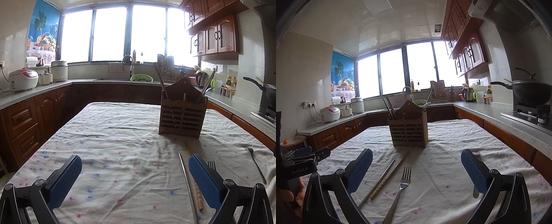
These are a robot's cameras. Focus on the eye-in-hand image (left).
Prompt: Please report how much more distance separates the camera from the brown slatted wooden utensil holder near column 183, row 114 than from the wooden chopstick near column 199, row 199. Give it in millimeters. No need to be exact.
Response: 213 mm.

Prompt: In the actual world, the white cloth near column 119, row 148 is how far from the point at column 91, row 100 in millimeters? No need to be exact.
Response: 1378 mm.

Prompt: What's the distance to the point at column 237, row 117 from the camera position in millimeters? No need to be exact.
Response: 603 mm.

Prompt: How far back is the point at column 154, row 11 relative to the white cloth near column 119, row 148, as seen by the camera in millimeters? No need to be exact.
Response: 1538 mm.

